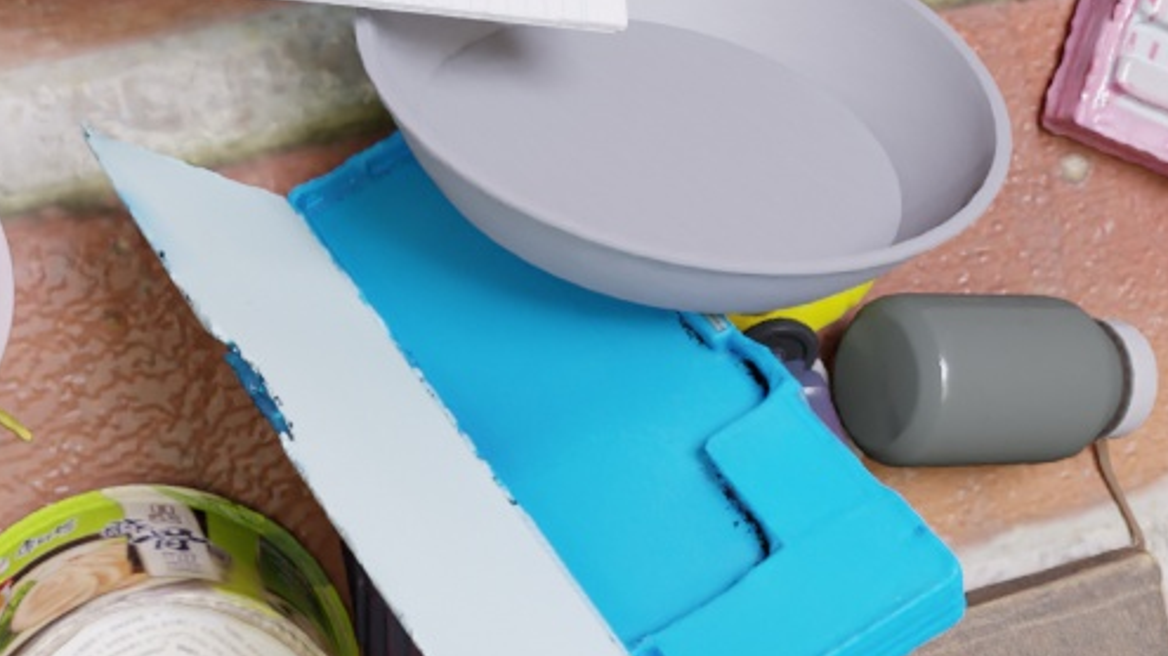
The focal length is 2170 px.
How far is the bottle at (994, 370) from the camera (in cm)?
74.9
